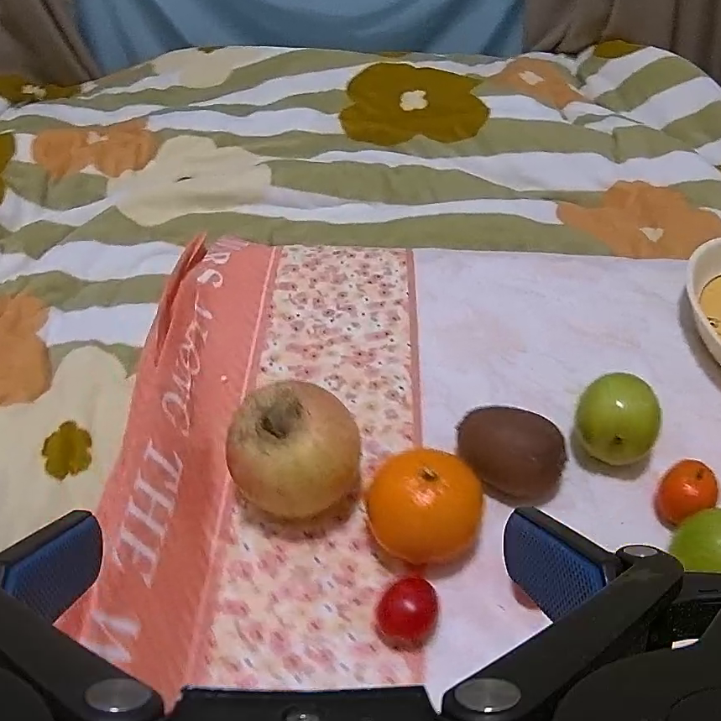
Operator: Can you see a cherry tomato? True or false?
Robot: True.
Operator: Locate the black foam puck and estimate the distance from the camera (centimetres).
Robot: No black foam puck in view.
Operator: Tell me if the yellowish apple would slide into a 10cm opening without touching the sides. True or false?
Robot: True.
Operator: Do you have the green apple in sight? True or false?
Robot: True.
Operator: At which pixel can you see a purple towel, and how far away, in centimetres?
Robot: No purple towel in view.
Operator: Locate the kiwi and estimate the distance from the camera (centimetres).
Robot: x=513, y=453, 33cm
